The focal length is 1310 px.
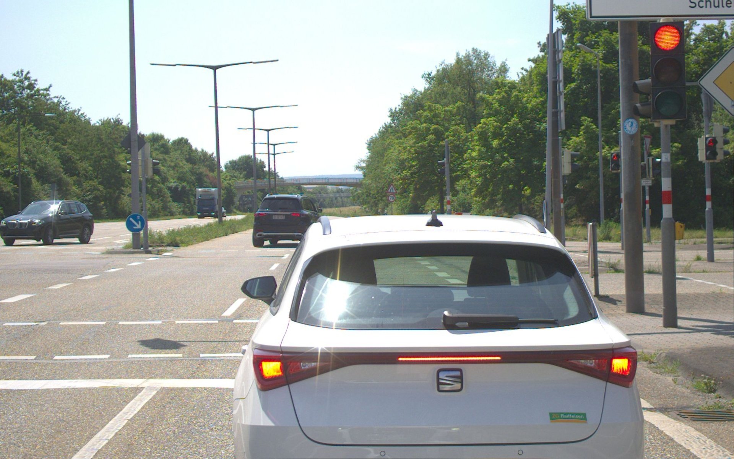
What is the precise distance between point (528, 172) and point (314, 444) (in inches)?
2333

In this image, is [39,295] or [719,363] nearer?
[719,363]

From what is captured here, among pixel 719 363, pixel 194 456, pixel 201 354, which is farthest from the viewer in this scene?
pixel 201 354

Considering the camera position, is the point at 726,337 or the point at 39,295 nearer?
the point at 726,337

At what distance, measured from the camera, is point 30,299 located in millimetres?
20444

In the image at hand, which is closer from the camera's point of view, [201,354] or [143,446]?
[143,446]

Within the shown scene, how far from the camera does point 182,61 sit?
69.7 m

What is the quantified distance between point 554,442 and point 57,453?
417 cm

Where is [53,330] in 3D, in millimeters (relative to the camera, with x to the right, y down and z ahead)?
(-3711, 1245, 15609)

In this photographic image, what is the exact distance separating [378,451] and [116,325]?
11759 mm

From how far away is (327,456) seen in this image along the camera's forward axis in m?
4.76

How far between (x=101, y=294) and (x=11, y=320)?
4657 mm

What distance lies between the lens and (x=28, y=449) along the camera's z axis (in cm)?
802

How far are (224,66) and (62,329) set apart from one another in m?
55.4

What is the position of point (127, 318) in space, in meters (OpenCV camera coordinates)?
(-3.09, 1.21, 17.11)

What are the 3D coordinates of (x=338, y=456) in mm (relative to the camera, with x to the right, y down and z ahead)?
(-96, 828, 4727)

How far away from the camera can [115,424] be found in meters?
9.05

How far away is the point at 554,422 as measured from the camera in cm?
477

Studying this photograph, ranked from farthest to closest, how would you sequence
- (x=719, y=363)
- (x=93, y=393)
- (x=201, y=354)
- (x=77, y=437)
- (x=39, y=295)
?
(x=39, y=295) > (x=201, y=354) > (x=719, y=363) > (x=93, y=393) > (x=77, y=437)

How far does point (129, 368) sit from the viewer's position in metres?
12.0

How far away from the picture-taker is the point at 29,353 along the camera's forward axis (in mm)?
13061

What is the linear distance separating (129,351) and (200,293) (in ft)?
28.2

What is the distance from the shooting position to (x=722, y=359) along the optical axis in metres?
11.5
